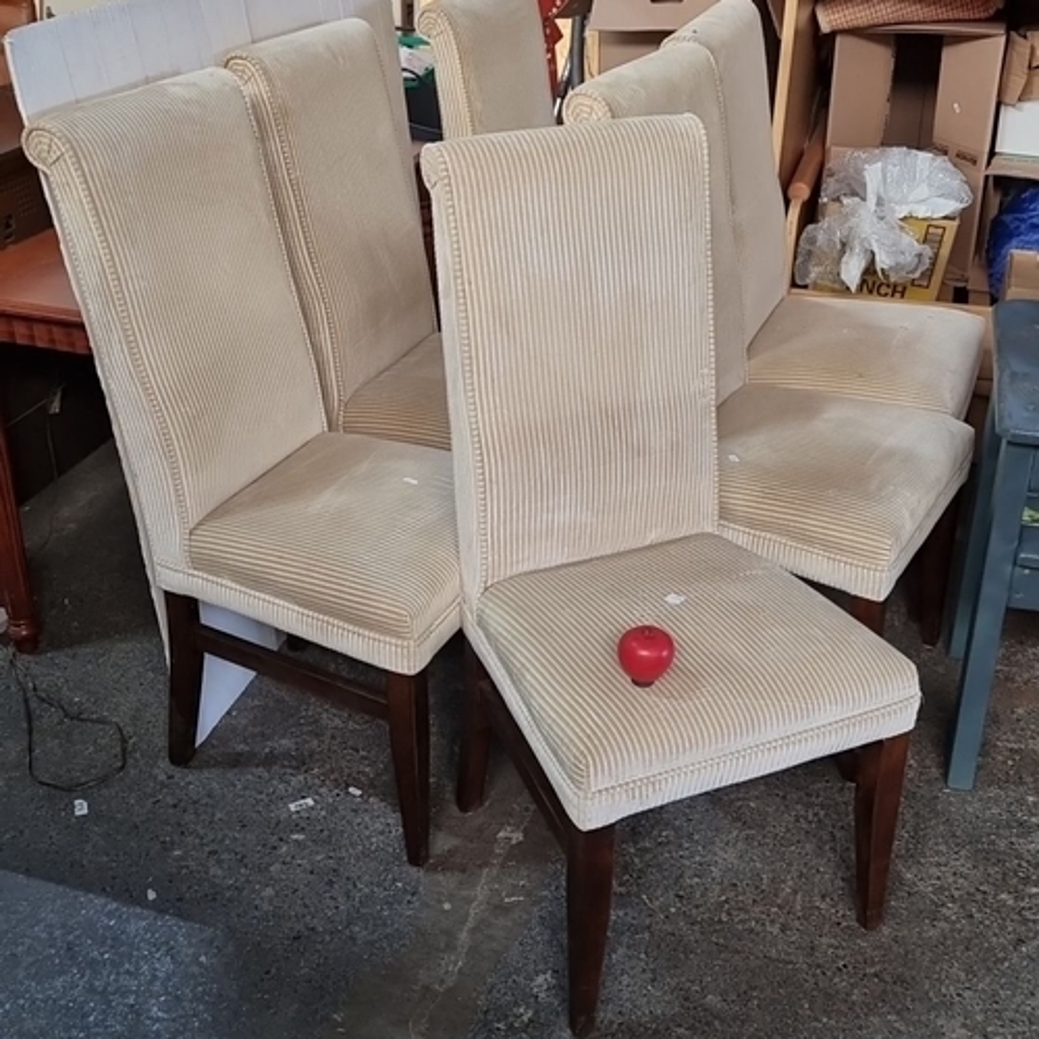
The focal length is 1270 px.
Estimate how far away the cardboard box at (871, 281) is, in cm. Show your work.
Opposite edges: (810, 286), (937, 299)
True size: about 27.1 cm
Size in pixels = sqrt((937 - 810)^2 + (299 - 286)^2) = 128 px
Depth = focal length * true size / size in pixels = 1270 * 27.1 / 128 = 268.9 cm
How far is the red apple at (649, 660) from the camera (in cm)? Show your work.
Opposite edges: (645, 624), (645, 687)
True size: about 6.7 cm
Size in pixels = 687 - 624 = 63 px
Depth = focal length * true size / size in pixels = 1270 * 6.7 / 63 = 135.1 cm
